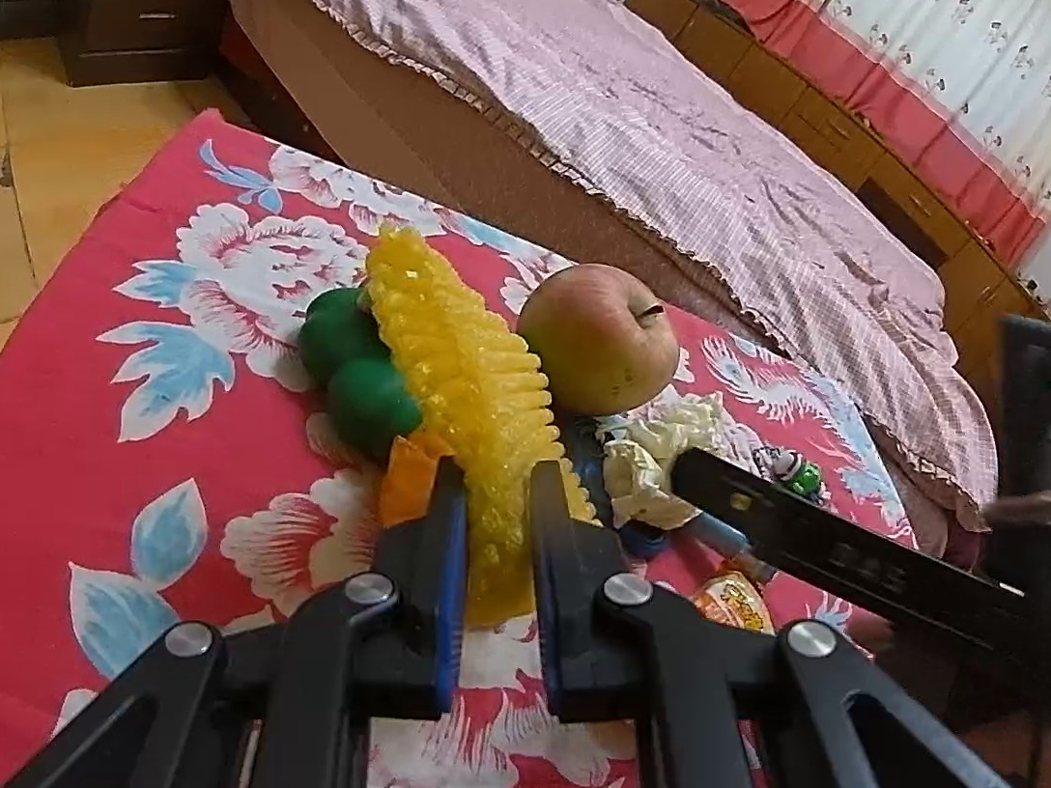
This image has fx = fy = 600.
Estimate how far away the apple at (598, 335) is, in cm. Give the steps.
Physical size ≈ 6.7 cm
Edges: (564, 270), (636, 405)
Size in pixels = sqrt((636 - 564)^2 + (405 - 270)^2) = 153 px
Depth = focal length * physical size / size in pixels = 600 * 6.7 / 153 = 26.3 cm
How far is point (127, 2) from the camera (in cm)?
102.9
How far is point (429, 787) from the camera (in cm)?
13.3
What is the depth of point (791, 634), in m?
0.064
